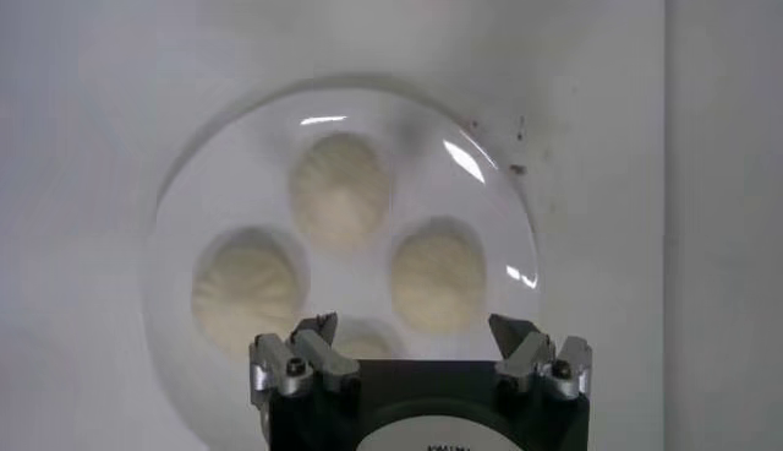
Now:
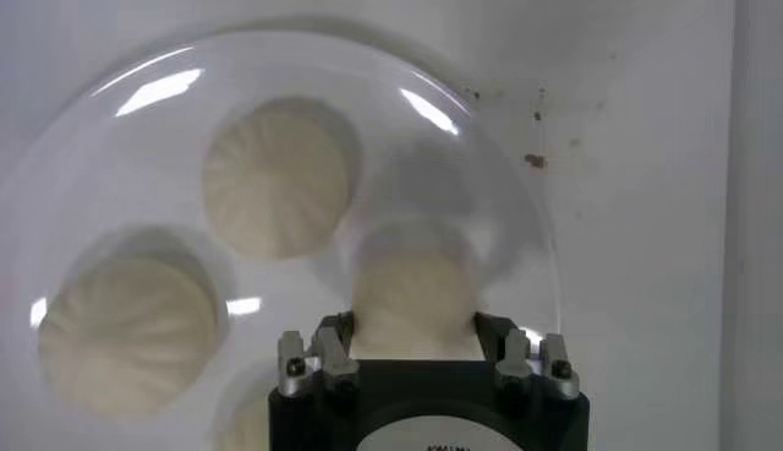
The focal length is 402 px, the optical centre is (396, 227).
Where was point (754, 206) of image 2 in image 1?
[683, 197]
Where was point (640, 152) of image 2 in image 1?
[596, 160]
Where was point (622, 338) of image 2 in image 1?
[588, 297]
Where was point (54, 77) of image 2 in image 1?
[183, 126]
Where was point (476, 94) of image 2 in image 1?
[474, 124]
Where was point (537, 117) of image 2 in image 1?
[519, 137]
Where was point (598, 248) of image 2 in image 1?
[568, 231]
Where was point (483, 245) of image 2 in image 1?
[484, 232]
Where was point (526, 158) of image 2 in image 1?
[512, 168]
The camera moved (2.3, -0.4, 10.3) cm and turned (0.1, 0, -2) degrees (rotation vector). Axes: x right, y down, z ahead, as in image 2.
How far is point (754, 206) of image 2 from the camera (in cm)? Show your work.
In image 1: (683, 197)
Lens distortion: small
Without the rotation = (683, 197) rotated by (-0.1, 0, 2) degrees = (684, 208)
Parallax in x = 684 − 754 = -70 px
Pixels from centre = 684 − 396 = 288 px
Depth = (focal length × move right − pixels from centre × move ahead) / parallax = (402 × 2.3 − 288 × 10.3) / (-70) = (924.6 − 2966.4) / (-70) = -2041.8 / (-70) = 29.2 cm
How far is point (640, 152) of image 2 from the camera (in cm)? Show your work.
In image 1: (596, 160)
Lens distortion: small
Without the rotation = (596, 160) rotated by (-0.1, 0, 2) degrees = (598, 168)
Parallax in x = 598 − 640 = -42 px
Pixels from centre = 598 − 396 = 202 px
Depth = (focal length × move right − pixels from centre × move ahead) / parallax = (402 × 2.3 − 202 × 10.3) / (-42) = (924.6 − 2080.6) / (-42) = -1156 / (-42) = 27.5 cm
